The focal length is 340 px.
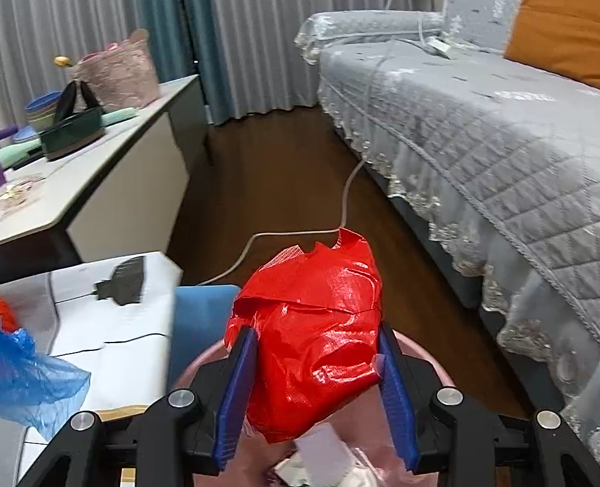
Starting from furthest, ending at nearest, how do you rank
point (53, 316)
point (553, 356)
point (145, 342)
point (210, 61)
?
1. point (210, 61)
2. point (553, 356)
3. point (53, 316)
4. point (145, 342)

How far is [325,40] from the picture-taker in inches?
53.61

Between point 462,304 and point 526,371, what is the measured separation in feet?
0.648

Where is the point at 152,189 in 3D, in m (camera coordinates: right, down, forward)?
(-0.287, -0.106, 0.619)

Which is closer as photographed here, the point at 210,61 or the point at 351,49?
the point at 351,49

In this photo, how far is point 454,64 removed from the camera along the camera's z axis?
732 millimetres

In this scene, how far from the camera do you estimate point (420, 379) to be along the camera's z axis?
0.281 feet

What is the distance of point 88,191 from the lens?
0.370 metres

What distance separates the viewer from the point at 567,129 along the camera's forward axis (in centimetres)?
30.6

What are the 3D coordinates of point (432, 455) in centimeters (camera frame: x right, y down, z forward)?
(2.9, 4.6, 6.0)

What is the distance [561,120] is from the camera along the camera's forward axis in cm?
33.0

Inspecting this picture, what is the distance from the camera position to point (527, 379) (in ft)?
1.323

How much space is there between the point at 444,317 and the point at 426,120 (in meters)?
0.381

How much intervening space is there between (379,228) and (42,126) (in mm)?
967

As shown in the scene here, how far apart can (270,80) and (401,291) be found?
1.730 m

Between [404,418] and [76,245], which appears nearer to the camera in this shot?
[404,418]

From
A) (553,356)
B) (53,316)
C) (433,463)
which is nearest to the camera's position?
(433,463)

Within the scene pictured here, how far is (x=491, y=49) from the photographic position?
40.59 inches

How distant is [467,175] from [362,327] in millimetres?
440

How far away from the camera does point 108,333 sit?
0.891 feet

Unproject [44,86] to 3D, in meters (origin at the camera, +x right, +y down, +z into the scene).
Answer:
(-1.702, -1.048, 1.624)

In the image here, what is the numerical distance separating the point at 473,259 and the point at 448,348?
0.628 ft

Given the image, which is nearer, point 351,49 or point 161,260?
point 161,260
